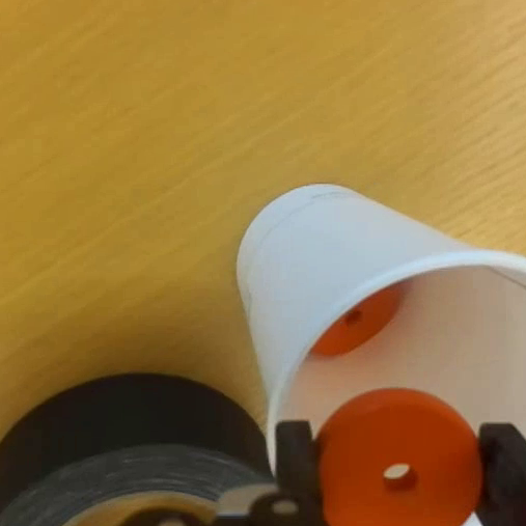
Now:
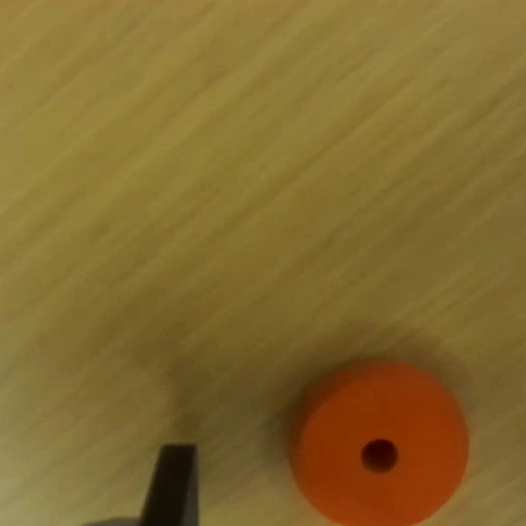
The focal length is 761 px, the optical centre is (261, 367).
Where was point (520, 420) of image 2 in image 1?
out of view
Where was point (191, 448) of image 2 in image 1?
on the gripper
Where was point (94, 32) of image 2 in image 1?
out of view
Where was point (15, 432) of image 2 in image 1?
out of view
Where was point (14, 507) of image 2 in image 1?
out of view
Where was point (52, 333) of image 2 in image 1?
out of view
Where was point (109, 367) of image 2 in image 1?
out of view
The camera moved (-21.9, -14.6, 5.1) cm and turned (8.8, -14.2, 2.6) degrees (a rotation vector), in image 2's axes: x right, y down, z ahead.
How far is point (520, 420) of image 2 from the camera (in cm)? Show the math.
Match in image 1: out of view, so can't triangulate
Depth by eye ≈ 16.5 cm
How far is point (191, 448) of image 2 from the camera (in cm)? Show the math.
Match in image 1: it moves with the camera, so can't triangulate
Depth by eye ≈ 15.0 cm
